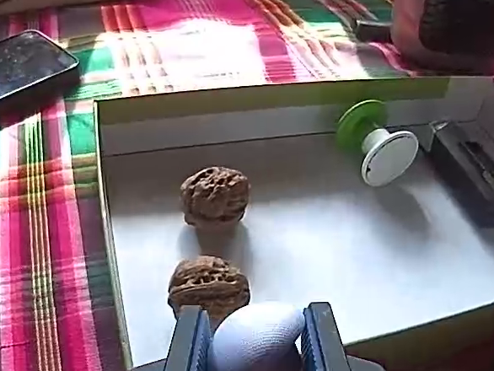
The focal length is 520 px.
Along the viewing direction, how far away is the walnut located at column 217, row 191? ~211 millimetres
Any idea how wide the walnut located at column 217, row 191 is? ~29 millimetres
